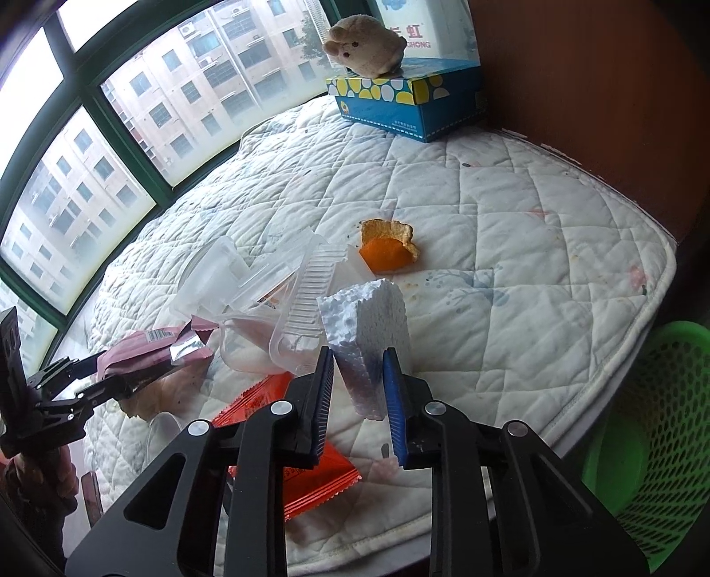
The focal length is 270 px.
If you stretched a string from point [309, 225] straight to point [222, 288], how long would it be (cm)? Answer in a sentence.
Measured point to point, point [309, 225] and point [222, 288] are 11.3cm apart.
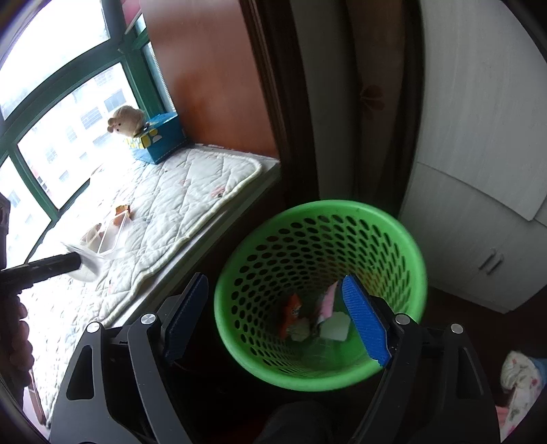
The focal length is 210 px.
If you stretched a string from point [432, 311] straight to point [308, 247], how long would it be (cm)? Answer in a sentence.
Measured point to point, point [432, 311] and point [308, 247] are 63.9cm apart.
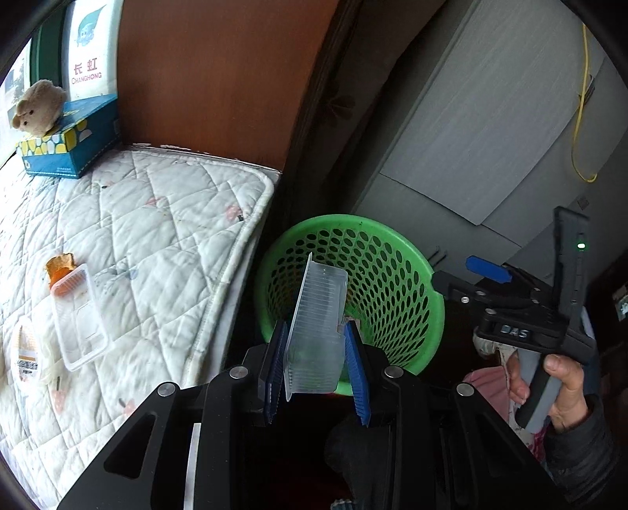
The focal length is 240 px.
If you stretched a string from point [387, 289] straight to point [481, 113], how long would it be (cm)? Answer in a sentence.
Measured point to point, point [387, 289] and point [481, 113] are 44.7cm apart.
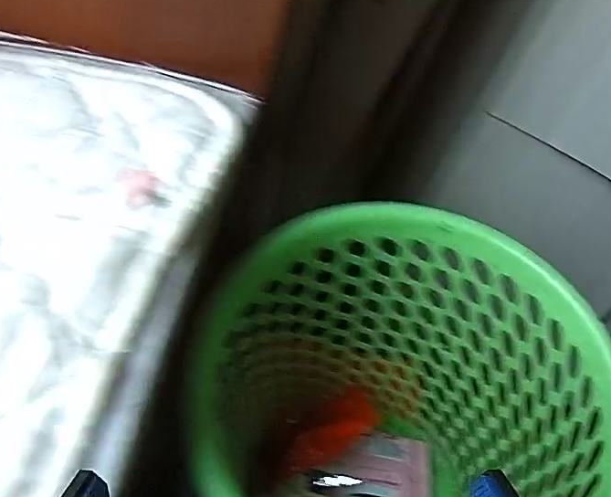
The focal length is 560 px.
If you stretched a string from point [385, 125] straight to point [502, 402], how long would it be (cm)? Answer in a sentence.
Measured point to point, point [385, 125] and point [502, 402] are 44.3cm apart.
